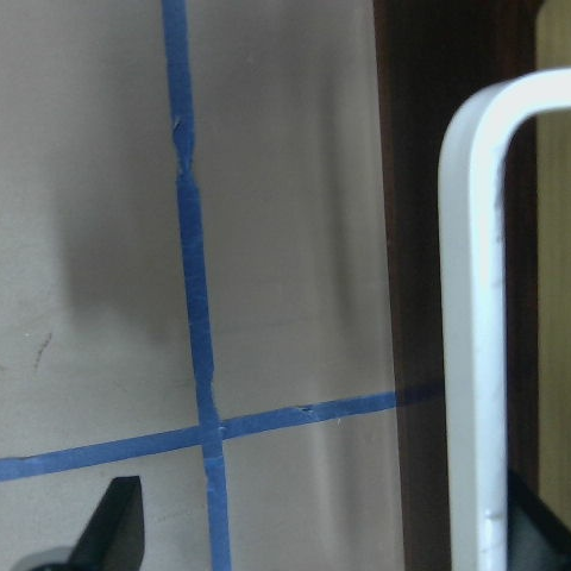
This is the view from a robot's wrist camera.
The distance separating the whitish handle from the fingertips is 4.2 inches.
